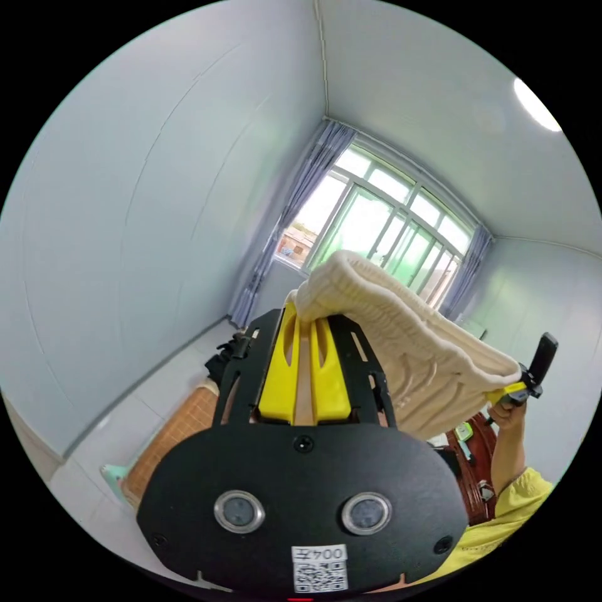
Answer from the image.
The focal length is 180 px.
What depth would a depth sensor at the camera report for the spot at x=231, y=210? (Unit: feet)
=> 4.4ft
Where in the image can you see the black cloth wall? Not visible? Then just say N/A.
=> N/A
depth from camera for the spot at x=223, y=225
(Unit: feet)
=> 4.5ft
